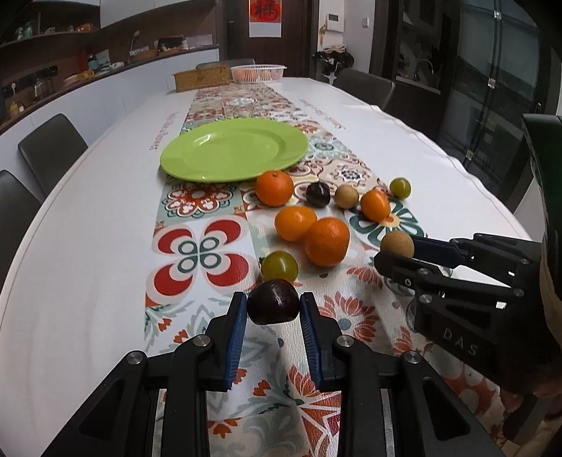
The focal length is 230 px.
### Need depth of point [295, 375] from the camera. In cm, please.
12.3 cm

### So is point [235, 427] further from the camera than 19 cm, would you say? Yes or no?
no

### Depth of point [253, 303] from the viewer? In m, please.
0.112 m

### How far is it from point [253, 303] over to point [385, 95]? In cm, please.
78.7 cm

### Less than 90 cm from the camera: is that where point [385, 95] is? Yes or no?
yes

